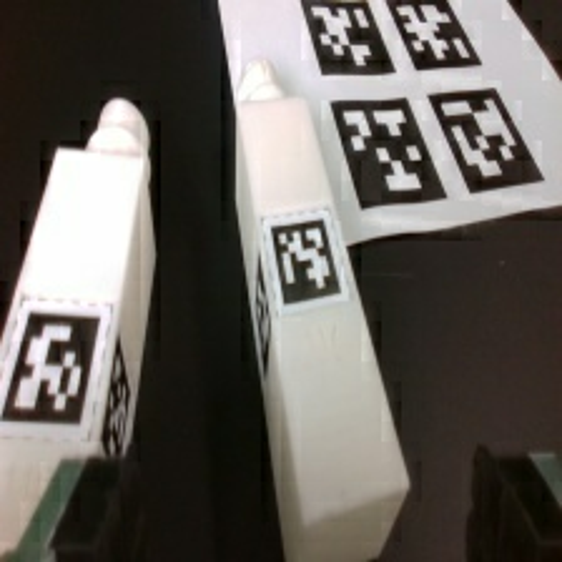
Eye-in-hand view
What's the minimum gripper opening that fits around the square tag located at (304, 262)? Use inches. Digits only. 1
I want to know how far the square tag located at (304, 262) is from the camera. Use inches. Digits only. 5
